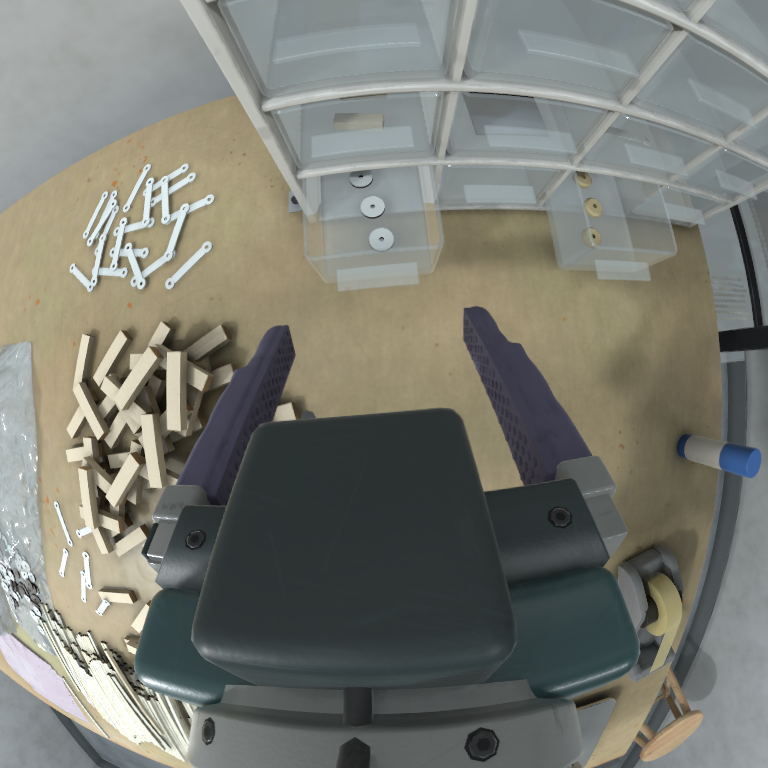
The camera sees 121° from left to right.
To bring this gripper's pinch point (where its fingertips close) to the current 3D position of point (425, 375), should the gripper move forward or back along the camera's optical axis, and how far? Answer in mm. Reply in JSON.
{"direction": "forward", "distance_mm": 117}

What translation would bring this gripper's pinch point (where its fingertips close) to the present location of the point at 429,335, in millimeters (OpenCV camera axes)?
(39, -14, 116)

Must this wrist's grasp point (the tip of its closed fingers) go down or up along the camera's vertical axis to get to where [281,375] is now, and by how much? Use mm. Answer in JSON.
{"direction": "down", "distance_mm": 21}

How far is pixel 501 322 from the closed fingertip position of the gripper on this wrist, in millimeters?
153

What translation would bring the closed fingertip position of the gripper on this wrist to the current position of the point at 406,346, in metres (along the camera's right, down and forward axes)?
(0.021, -0.005, 0.117)

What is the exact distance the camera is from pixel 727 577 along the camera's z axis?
0.853m

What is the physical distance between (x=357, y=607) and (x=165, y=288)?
1.144 ft

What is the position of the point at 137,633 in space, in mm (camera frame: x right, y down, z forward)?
(-308, 311, 302)

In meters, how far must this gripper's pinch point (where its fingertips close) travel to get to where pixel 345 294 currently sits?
0.130

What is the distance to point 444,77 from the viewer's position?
12.9 centimetres

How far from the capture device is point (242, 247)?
0.287 metres

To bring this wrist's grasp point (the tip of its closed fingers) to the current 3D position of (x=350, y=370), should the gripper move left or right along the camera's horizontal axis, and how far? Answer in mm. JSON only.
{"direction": "left", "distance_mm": 23}

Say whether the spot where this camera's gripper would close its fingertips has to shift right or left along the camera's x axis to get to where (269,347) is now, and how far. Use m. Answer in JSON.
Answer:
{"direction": "left", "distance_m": 0.044}

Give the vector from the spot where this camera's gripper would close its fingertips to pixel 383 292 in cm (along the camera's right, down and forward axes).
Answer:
(0.3, -4.8, 11.7)

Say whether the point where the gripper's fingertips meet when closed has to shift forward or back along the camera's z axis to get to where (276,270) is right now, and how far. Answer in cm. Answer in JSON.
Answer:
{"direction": "forward", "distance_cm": 11.9}

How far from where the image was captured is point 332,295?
0.935 ft

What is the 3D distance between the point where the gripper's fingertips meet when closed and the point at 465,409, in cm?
14.2

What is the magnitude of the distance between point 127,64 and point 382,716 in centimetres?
56.1

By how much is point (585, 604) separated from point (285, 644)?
43mm

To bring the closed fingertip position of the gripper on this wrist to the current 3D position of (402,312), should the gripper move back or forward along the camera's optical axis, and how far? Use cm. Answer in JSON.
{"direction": "forward", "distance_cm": 11.7}
